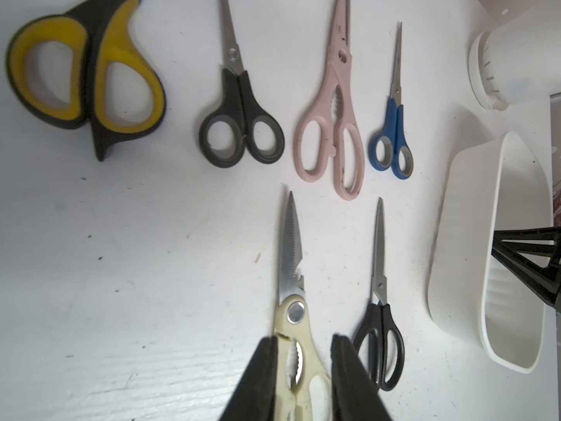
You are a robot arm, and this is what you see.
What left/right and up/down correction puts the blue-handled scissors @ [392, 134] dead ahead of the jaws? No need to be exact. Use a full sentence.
The alignment correction needed for the blue-handled scissors @ [392, 134] in the gripper frame is 4 in right and 1 in up.
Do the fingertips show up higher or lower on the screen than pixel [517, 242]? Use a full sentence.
In the camera image, the fingertips appear lower than pixel [517, 242].
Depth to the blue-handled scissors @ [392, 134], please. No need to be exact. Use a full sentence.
From the lens, the blue-handled scissors @ [392, 134] are about 11 in away.
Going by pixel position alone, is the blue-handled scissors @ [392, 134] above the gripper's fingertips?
Yes.
